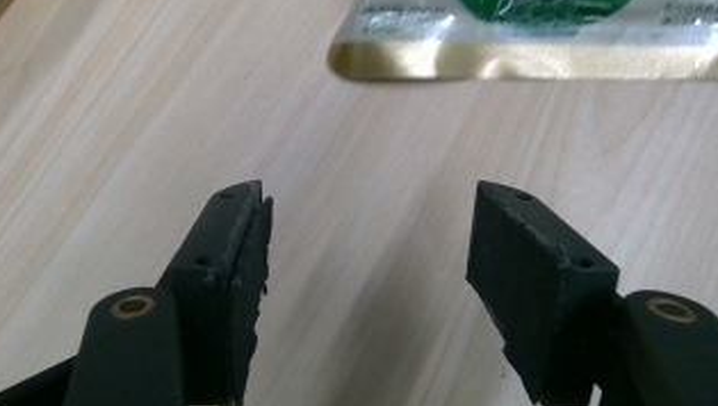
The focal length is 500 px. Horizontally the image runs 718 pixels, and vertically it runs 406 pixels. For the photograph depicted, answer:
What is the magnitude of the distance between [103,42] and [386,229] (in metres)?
0.108

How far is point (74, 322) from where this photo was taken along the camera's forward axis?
0.127m

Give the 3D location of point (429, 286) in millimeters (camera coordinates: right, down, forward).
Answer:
(18, 22, 132)

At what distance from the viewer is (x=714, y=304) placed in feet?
0.432

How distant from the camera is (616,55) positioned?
0.146m

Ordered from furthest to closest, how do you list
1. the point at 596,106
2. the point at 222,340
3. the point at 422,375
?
the point at 596,106, the point at 422,375, the point at 222,340

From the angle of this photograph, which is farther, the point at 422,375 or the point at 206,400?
the point at 422,375

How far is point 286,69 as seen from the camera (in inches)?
5.88

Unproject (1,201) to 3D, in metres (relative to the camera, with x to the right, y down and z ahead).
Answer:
(-0.104, 0.000, 0.136)

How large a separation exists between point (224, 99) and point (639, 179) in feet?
0.395

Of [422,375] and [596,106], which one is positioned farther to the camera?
[596,106]

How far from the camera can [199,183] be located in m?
0.138

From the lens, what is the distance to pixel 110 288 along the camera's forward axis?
0.425 ft

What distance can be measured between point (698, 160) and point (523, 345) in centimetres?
9.6

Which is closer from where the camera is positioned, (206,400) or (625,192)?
(206,400)

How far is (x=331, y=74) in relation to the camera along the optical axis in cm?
14.9

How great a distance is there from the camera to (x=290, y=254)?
0.133 meters

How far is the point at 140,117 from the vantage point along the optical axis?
144 millimetres

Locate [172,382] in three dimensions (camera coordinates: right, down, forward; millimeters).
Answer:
(-20, 19, 53)

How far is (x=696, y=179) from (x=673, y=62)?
0.112 feet

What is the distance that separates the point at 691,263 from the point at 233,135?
5.06 inches

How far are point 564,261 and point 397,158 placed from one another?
74mm

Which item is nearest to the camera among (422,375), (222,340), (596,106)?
(222,340)
